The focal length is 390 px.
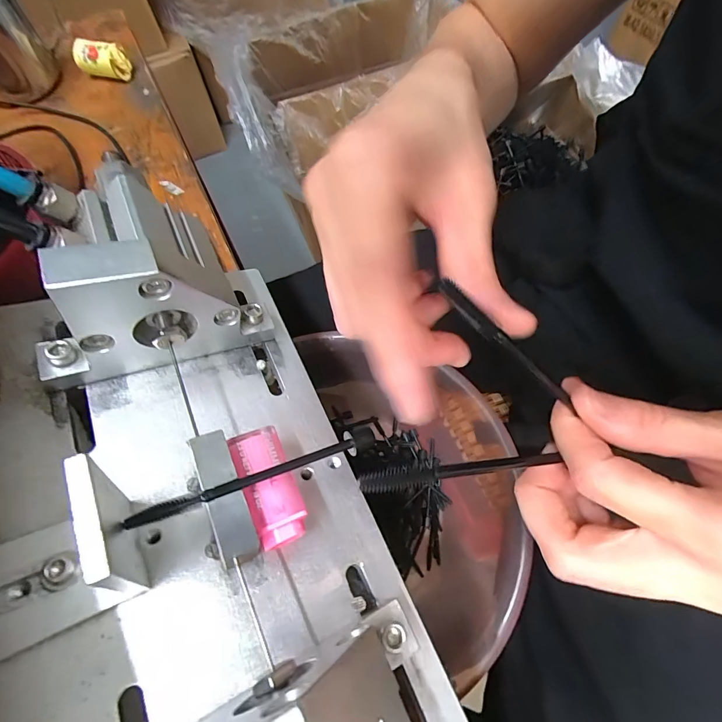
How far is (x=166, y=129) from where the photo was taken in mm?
333

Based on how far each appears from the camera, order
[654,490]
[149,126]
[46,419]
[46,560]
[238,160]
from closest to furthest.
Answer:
[654,490]
[46,560]
[46,419]
[149,126]
[238,160]

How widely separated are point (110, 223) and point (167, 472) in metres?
0.117

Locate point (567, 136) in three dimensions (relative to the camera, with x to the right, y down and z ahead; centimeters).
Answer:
(45.7, -49.7, 86.6)

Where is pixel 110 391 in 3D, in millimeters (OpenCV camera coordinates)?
(-121, 15, 190)

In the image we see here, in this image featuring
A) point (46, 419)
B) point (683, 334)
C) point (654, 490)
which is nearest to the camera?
point (654, 490)

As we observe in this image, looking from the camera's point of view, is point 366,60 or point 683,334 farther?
point 366,60

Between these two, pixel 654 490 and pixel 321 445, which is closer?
pixel 654 490

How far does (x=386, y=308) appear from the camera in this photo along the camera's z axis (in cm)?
11.0

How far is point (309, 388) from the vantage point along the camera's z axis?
0.718ft

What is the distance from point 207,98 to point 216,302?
1446mm

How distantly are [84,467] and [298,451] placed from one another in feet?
0.315

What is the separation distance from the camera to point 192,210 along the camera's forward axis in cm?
29.4

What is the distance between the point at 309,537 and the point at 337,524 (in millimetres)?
14

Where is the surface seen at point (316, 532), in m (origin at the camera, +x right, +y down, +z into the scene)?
(-0.020, 0.079, 0.181)

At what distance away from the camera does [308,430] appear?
20.5cm

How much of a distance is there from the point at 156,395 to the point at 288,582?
0.109 metres

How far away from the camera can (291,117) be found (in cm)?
76.0

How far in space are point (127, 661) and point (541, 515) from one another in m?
0.159

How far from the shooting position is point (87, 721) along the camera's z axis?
131mm

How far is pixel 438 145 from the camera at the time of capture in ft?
0.417

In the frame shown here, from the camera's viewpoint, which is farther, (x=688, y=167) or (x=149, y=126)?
(x=149, y=126)

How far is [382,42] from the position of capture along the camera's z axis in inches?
38.83
